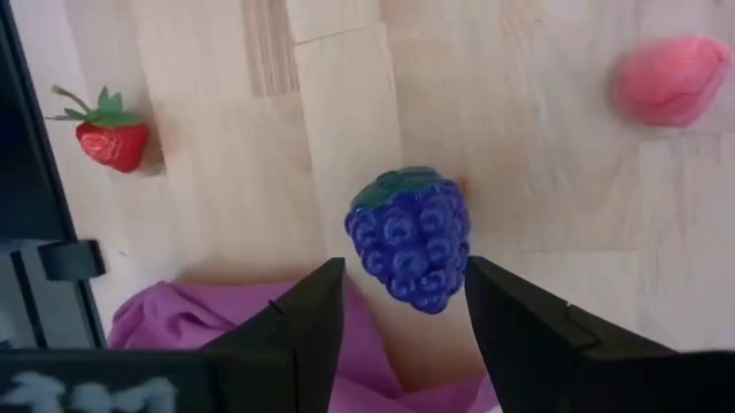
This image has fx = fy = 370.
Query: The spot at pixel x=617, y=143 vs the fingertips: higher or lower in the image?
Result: Higher.
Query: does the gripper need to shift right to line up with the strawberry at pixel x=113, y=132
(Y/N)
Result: N.
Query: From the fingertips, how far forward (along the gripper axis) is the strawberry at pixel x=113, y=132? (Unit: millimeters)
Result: Around 100 millimeters.
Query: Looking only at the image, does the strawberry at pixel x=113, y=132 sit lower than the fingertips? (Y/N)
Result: N.
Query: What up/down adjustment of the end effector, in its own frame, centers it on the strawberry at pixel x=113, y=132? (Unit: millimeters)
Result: 25 millimeters up.
